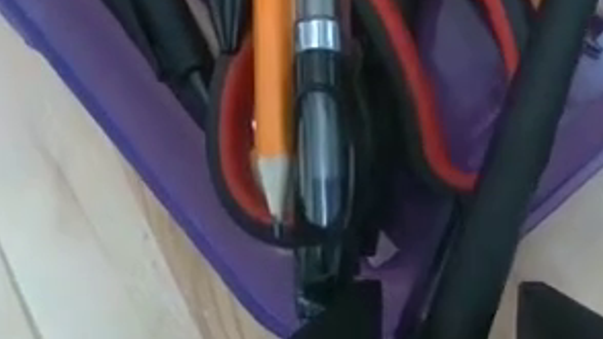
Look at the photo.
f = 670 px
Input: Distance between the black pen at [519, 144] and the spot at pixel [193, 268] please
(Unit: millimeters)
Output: Around 97 millimeters.
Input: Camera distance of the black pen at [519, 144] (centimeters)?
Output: 11.1 centimeters or so.
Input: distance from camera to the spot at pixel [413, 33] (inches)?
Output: Maybe 5.7 inches.
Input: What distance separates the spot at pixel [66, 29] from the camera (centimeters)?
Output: It's about 17.4 centimeters away.
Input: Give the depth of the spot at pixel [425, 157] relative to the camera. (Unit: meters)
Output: Maybe 0.132 meters.
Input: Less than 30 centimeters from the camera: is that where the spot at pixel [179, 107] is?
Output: yep
